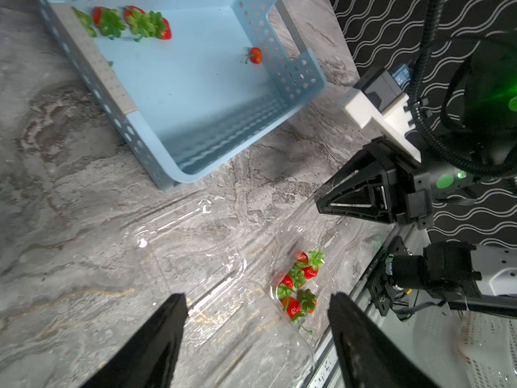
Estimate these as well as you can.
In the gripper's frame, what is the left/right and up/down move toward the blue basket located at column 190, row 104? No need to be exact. 9 cm to the left / 5 cm up
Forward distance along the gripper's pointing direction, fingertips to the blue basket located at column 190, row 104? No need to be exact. about 24 cm
